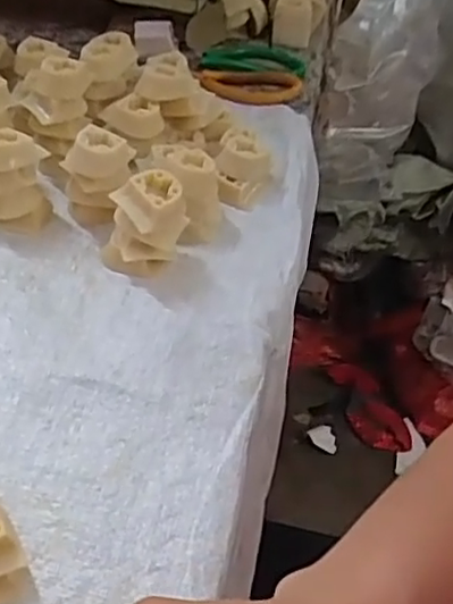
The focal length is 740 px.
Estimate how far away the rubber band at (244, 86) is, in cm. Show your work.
Opposite edges: (201, 85), (303, 87)
Actual size ≈ 9.5 cm
Size in pixels = √((303 − 201)² + (87 − 85)²) = 102 px
Distance from the camera = focal length × actual size / size in pixels = 740 × 9.5 / 102 = 68.9 cm
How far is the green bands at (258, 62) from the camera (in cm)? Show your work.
Opposite edges: (202, 53), (305, 63)
Actual size ≈ 10.3 cm
Size in pixels = √((305 − 202)² + (63 − 53)²) = 103 px
Distance from the camera = focal length × actual size / size in pixels = 740 × 10.3 / 103 = 74.0 cm
